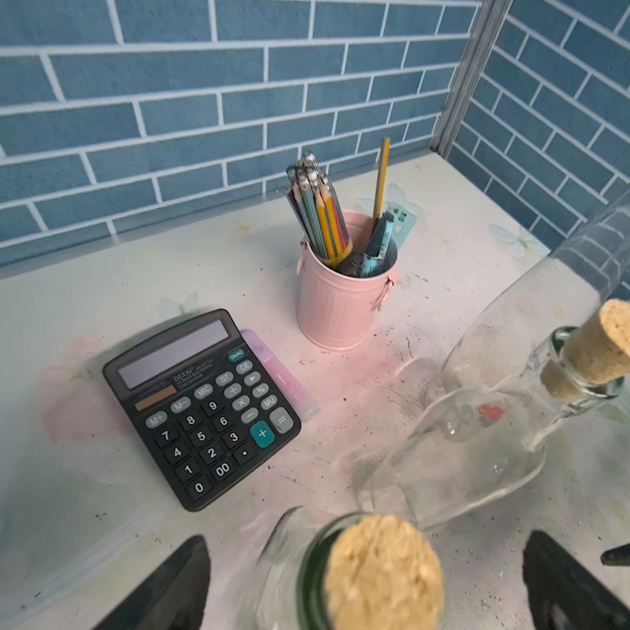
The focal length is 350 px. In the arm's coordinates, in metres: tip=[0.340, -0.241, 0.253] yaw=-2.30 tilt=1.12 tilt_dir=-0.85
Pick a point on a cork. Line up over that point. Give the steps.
Cork: at (384, 567)
Spot straight below the gripper: (366, 537)
Gap right in the picture ≈ -0.004 m
Gap up in the picture ≈ -0.009 m
Picture right, in the arm's axes = (cos(yaw), sin(yaw)) = (cos(-2.30), sin(-2.30)) = (-0.666, -0.746)
Picture up, in the arm's axes = (-sin(yaw), cos(yaw)) = (0.746, -0.666)
Move = gap right × picture right + gap up × picture up = -0.004 × (-0.666, -0.746) + (-0.009) × (0.746, -0.666) = (-0.004, 0.009) m
Target = tip + move = (0.340, -0.241) + (-0.004, 0.009) = (0.336, -0.232) m
Length of the move = √((-0.004)² + 0.009²) = 0.010 m
Lined up before moving (within 0.02 m)? 0.010 < 0.02, so yes
